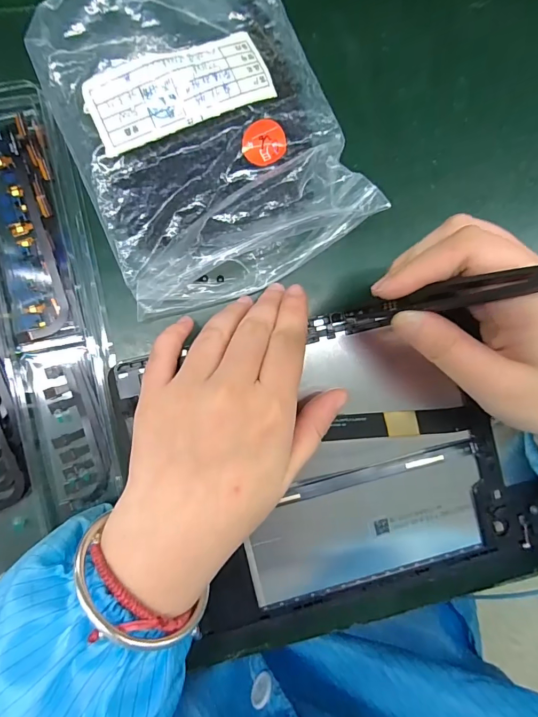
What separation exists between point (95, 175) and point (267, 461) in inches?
6.78

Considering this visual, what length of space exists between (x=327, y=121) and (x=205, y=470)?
201 millimetres

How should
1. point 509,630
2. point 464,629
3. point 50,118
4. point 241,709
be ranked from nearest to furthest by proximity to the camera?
point 50,118 < point 241,709 < point 464,629 < point 509,630

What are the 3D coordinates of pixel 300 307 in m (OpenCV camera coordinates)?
(0.015, -0.025, 0.205)

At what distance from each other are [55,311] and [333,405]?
15.7 centimetres

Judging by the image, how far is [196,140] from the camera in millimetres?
220

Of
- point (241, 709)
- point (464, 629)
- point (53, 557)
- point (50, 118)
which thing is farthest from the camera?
point (464, 629)

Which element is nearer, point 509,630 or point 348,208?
point 348,208

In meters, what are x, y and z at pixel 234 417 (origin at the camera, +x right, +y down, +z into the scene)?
(-0.015, 0.025, 0.166)

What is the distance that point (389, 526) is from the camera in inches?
8.73

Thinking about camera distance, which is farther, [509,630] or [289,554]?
[509,630]

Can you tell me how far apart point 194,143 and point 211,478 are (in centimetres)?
17.6

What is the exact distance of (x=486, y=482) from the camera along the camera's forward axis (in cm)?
22.9

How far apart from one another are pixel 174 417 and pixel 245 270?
0.102m

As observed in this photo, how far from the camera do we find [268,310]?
20.5 centimetres

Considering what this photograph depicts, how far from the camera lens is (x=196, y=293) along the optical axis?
0.742 ft

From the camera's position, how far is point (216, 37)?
0.219 metres

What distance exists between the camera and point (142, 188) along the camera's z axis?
21.7 cm

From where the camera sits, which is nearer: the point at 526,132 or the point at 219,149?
the point at 219,149

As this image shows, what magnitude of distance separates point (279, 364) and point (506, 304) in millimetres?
94

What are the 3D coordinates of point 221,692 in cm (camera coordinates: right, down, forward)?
(-3.2, 21.9, 25.7)

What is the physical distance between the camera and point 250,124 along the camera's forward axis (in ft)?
0.733

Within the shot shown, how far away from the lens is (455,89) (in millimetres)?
256
